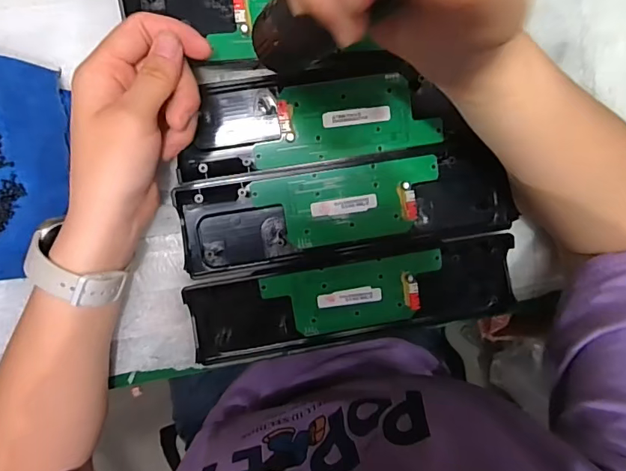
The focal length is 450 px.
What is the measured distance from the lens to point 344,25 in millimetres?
151

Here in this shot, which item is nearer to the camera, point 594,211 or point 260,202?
point 594,211

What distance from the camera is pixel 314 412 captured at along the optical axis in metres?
0.331

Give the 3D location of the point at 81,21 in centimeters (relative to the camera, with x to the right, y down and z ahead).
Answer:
(-15.7, -14.5, 30.6)

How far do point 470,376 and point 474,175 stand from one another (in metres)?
1.016

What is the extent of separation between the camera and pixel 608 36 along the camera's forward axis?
13.50 inches

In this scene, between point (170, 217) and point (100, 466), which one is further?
point (100, 466)

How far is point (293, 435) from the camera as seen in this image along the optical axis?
1.041ft

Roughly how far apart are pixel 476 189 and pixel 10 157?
1.118 feet

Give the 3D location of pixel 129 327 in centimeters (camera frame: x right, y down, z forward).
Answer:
(-14.0, 7.0, 34.5)

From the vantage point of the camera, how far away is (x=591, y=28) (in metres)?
0.341

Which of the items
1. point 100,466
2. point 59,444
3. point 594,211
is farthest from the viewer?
point 100,466

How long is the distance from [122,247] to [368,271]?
174 millimetres

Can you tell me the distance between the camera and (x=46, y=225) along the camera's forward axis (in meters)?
0.275

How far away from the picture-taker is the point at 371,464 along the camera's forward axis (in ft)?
0.880

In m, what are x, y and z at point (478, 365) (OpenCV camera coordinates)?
(0.443, 0.347, 1.211)

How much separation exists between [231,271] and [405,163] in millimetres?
153

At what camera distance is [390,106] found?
330 mm

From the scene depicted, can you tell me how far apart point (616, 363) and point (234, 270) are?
0.246m

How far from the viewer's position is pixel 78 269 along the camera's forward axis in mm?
259

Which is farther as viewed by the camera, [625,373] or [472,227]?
[472,227]

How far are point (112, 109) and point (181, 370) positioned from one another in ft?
0.698

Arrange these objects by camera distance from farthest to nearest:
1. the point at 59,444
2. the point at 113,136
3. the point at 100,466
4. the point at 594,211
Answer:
the point at 100,466 → the point at 59,444 → the point at 594,211 → the point at 113,136
